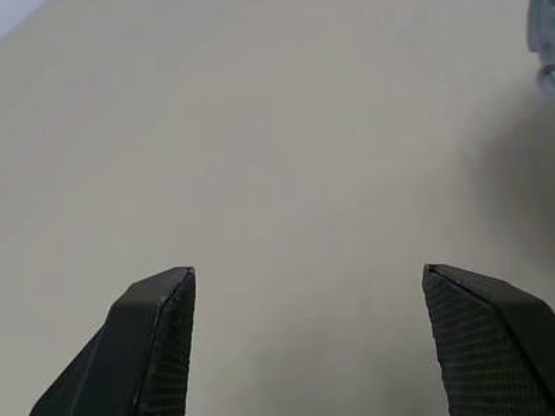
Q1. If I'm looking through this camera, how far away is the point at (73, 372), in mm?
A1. Maybe 68 millimetres.

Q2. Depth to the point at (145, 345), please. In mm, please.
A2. I'd say 68 millimetres.

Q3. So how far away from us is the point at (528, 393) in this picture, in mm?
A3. The camera is 66 millimetres from the point at (528, 393).

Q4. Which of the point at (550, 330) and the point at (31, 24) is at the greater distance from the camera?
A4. The point at (31, 24) is further.

